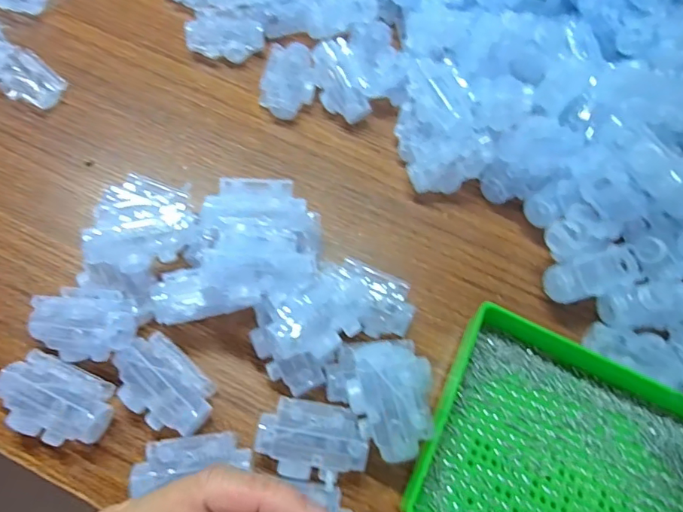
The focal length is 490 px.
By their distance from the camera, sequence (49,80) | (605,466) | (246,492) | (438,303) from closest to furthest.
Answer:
(246,492) → (605,466) → (438,303) → (49,80)

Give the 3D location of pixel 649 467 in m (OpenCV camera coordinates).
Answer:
(0.203, 0.139, 0.329)

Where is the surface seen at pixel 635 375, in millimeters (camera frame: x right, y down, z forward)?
(193, 78, 328)

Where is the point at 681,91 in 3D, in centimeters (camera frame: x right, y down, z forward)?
(25.7, -12.4, 37.8)

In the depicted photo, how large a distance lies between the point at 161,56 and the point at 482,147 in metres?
0.31

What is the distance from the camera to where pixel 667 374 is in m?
0.35

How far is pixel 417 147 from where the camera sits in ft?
1.36

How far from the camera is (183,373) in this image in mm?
317

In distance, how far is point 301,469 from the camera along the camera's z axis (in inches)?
12.21

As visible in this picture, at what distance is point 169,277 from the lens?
32.6 centimetres

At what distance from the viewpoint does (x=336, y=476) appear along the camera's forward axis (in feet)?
1.02

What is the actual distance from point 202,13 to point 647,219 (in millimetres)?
418

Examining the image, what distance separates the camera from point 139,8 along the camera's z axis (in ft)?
1.59

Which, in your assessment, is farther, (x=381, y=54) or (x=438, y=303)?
(x=381, y=54)

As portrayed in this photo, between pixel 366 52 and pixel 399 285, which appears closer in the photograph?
pixel 399 285

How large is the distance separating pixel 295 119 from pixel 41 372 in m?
0.28

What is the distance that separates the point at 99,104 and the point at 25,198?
0.11m

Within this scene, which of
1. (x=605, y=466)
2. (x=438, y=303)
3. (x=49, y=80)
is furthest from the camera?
(x=49, y=80)

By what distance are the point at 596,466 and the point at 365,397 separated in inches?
6.40

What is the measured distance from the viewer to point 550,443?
1.088ft

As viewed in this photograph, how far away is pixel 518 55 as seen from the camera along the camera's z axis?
0.42m

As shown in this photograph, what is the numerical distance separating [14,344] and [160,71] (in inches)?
10.47

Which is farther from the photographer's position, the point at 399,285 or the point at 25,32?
the point at 25,32
